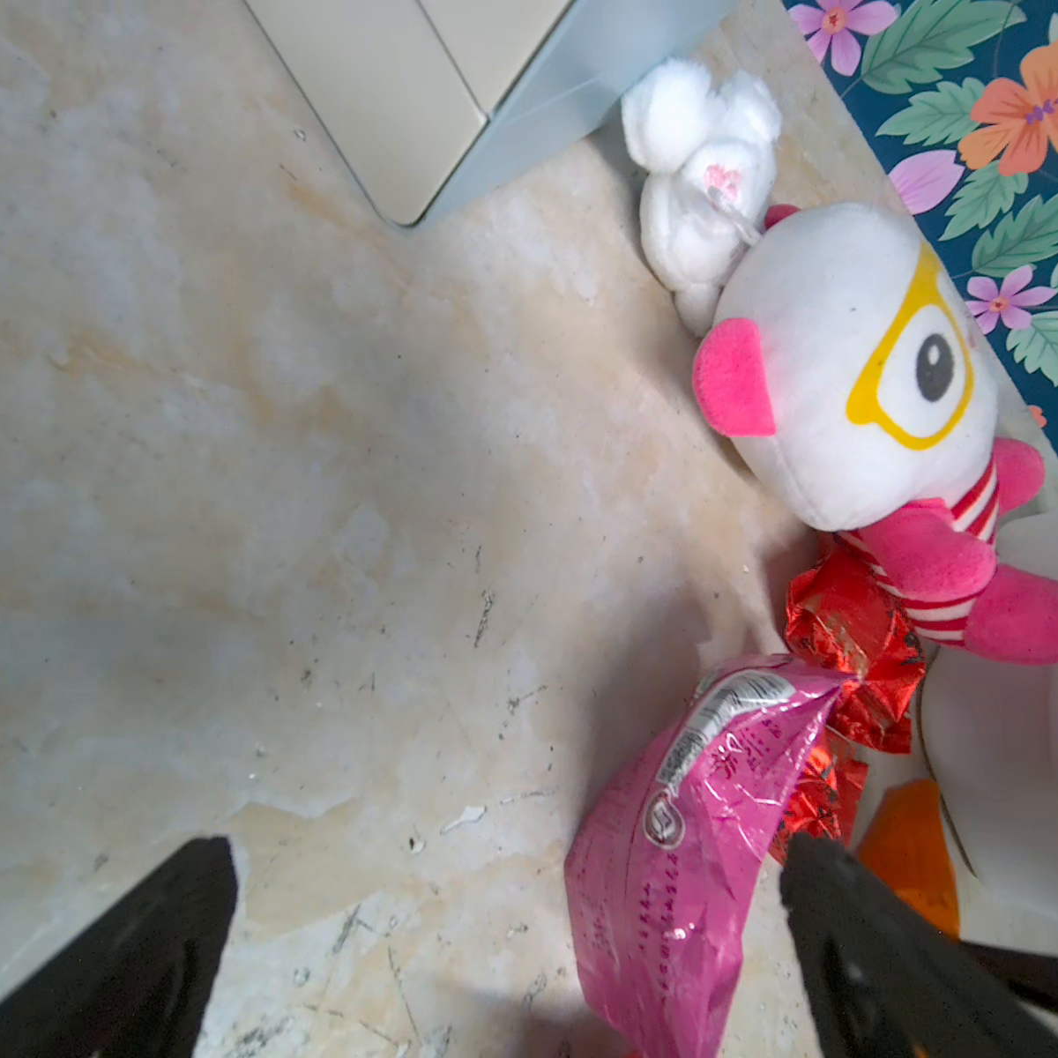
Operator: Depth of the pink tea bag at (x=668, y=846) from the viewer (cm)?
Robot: 16.2 cm
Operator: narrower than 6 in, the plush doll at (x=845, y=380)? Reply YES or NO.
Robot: YES
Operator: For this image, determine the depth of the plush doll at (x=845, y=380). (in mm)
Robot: 190 mm
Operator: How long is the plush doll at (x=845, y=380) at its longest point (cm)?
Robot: 18.5 cm
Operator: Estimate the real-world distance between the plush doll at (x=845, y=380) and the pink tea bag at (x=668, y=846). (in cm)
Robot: 14.4 cm
